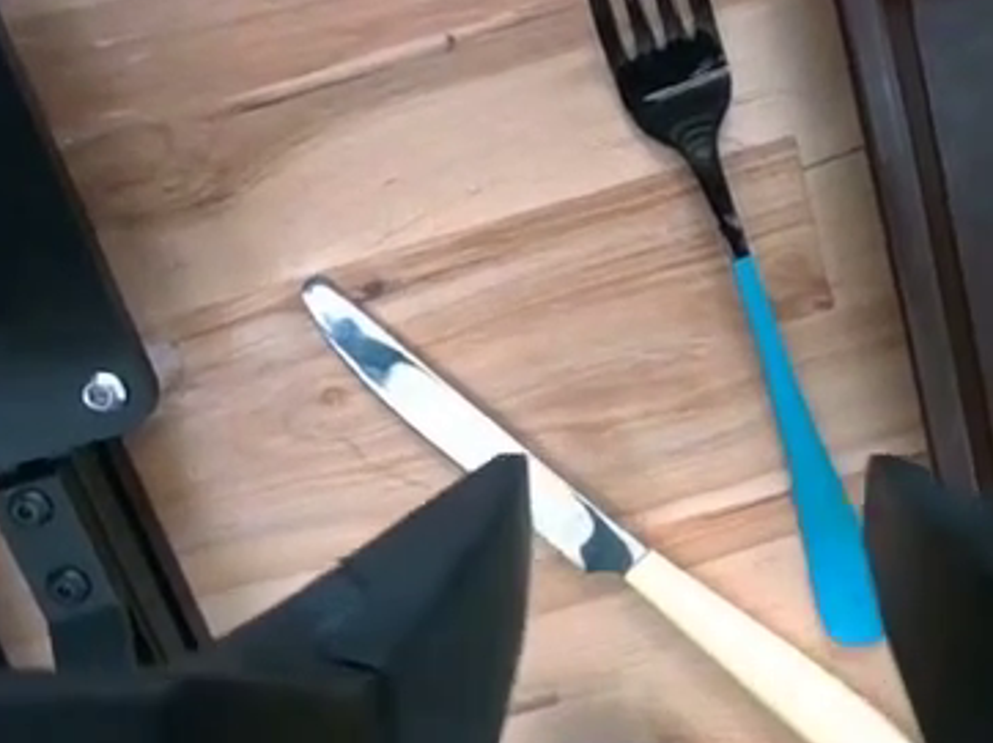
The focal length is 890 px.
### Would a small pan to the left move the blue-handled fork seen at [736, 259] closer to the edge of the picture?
yes

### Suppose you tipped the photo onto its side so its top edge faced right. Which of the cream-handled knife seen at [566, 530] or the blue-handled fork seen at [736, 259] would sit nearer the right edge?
the blue-handled fork

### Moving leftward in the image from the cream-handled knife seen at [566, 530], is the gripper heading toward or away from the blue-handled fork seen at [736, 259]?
away from

